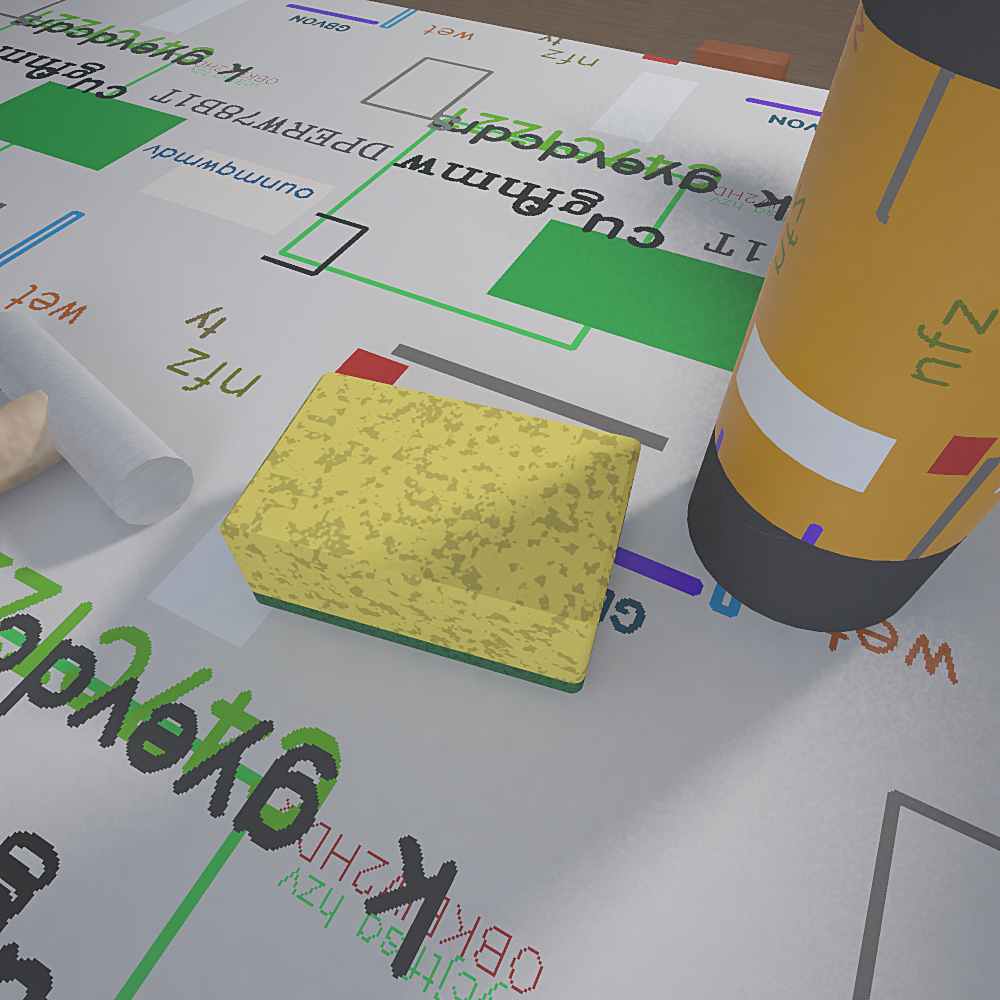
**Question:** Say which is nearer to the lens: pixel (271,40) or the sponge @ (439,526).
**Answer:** sponge @ (439,526)

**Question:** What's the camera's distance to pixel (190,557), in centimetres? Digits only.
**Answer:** 23.3

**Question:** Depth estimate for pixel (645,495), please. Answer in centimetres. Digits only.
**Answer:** 24.9

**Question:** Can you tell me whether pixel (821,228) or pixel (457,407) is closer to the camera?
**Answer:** pixel (821,228)

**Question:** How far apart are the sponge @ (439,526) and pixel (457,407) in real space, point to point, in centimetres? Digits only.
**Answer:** 4.6

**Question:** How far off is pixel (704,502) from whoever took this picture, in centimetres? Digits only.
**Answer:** 22.2

